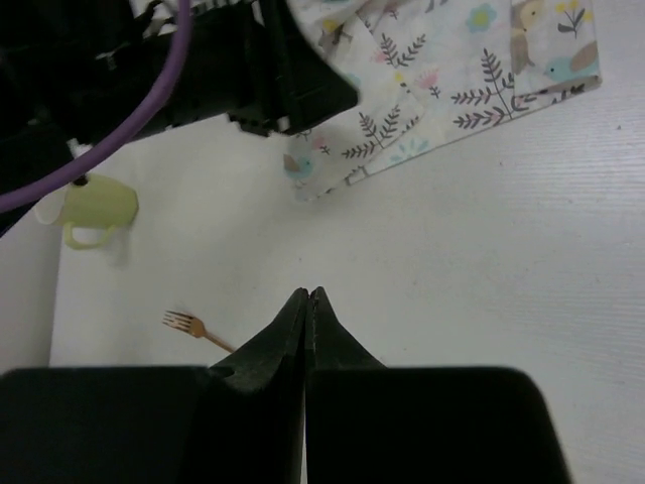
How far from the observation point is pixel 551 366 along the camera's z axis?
0.32m

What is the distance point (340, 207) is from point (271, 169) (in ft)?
0.35

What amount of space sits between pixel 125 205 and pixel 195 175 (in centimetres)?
12.9

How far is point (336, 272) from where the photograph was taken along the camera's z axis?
16.63 inches

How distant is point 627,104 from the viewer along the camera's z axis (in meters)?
0.30

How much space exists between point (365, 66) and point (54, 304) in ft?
2.23

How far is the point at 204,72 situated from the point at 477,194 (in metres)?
0.25

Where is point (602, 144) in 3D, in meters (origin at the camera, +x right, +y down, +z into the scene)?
(0.219, -0.079, 0.310)

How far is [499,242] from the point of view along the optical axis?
1.122ft

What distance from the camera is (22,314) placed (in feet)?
2.27

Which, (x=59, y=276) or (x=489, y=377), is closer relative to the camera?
(x=489, y=377)

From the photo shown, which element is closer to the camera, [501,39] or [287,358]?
[287,358]

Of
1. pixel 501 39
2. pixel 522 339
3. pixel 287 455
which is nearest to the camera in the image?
pixel 287 455

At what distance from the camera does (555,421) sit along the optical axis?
31.2 cm

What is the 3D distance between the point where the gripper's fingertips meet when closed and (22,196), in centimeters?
15.3

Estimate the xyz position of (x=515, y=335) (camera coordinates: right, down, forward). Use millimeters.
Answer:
(160, 76, 331)

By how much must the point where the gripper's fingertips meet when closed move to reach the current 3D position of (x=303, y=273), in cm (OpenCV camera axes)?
(-1.8, 1.3, 29.3)

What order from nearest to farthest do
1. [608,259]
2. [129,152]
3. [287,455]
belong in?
[287,455] → [608,259] → [129,152]

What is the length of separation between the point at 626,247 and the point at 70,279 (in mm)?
779

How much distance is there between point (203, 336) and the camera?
0.51 meters

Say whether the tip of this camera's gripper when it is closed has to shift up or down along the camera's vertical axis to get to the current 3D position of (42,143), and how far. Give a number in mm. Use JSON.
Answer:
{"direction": "up", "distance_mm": 71}

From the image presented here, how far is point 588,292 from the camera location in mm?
307

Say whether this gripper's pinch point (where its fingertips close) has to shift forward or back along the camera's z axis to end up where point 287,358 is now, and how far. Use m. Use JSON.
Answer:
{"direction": "back", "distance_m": 0.066}

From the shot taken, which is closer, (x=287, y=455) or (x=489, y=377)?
(x=489, y=377)

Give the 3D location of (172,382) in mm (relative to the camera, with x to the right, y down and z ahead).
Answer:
(-13, 11, 33)

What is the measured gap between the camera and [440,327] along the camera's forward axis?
363 millimetres

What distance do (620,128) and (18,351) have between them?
90.1 centimetres
